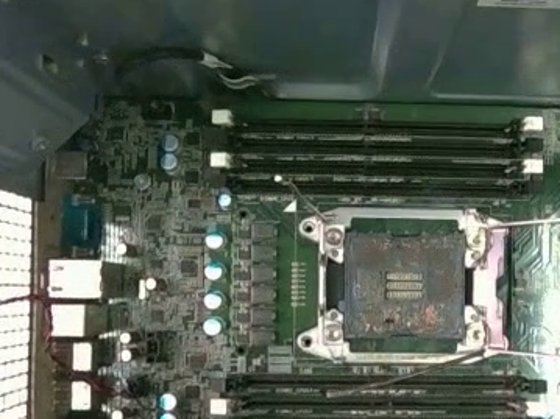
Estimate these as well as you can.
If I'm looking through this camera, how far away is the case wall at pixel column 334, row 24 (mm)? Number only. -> 233
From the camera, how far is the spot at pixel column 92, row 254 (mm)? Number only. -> 315
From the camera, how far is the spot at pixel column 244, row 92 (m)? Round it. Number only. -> 0.31
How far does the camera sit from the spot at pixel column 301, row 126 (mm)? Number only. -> 312
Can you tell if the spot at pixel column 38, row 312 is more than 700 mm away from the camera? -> No
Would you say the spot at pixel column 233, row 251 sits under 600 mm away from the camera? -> Yes
